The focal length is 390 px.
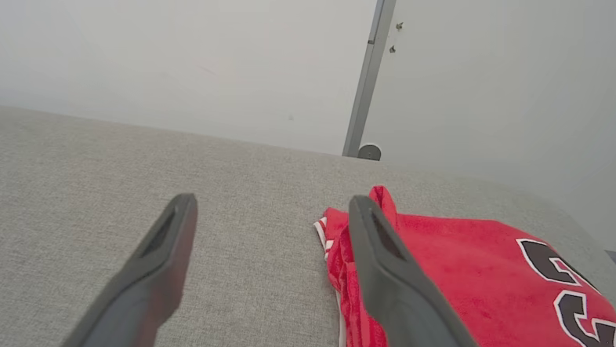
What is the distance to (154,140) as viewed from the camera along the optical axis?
0.42 meters

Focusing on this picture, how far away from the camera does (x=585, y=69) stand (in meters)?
0.68

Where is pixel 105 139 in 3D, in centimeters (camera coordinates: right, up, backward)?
(-22.4, 3.7, -40.4)

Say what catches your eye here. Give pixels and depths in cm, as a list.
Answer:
- garment (473,295): 26.6 cm

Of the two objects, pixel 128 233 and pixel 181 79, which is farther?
pixel 181 79

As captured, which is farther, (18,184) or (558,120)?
(558,120)

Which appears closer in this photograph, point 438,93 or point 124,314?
point 124,314

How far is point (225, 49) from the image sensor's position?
576 mm

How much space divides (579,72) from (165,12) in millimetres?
690

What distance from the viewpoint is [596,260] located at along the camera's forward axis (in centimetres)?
39.3

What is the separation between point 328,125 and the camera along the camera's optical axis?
2.150 ft

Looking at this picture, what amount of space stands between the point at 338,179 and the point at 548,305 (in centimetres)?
20.5

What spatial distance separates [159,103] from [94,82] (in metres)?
0.11

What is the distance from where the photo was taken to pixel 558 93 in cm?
70.0

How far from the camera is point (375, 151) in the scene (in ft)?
2.48

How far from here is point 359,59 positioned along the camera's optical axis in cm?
59.6

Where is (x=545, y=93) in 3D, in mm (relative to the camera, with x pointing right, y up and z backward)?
(413, 140, -702)

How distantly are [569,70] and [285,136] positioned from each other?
1.622 feet
